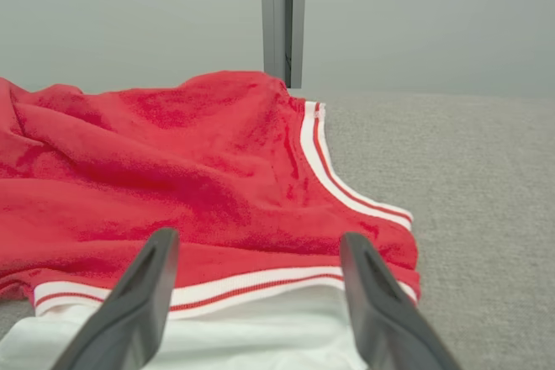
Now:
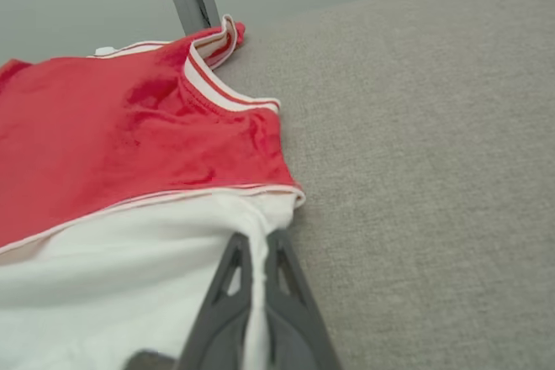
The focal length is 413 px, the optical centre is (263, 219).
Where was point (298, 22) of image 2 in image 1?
[410, 106]
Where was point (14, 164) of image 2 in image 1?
[111, 189]
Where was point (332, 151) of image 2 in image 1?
[468, 282]
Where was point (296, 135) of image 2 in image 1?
[425, 250]
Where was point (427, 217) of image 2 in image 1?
out of view
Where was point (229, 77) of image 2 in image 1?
[344, 154]
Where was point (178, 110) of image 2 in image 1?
[295, 180]
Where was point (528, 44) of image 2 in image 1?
out of view
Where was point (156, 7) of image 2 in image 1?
[244, 35]
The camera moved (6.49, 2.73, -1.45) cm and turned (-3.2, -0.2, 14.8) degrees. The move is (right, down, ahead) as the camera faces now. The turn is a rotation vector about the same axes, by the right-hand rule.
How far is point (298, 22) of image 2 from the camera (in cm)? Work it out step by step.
In image 1: (410, 106)
Lens distortion: small
Corrected for the turn = (410, 106) rotated by (3.2, 0.2, -14.8) degrees = (377, 46)
Shift in x = 377 − 298 = 79 px
Pixels from centre = 377 − 263 = 114 px
Depth = (focal length × move right − pixels from centre × move ahead) / shift = (413 × 6.49 − 114 × (-1.45)) / 79 = (2680.37 − (-165.3)) / 79 = 2845.67 / 79 = 36.0 cm
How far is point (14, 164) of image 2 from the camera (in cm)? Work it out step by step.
In image 1: (111, 189)
Lens distortion: small
Corrected for the turn = (111, 189) rotated by (3.2, 0.2, -14.8) degrees = (107, 206)
Shift in x = 107 − 14 = 93 px
Pixels from centre = 107 − 263 = -156 px
Depth = (focal length × move right − pixels from centre × move ahead) / shift = (413 × 6.49 − (-156) × (-1.45)) / 93 = (2680.37 − 226.2) / 93 = 2454.17 / 93 = 26.4 cm
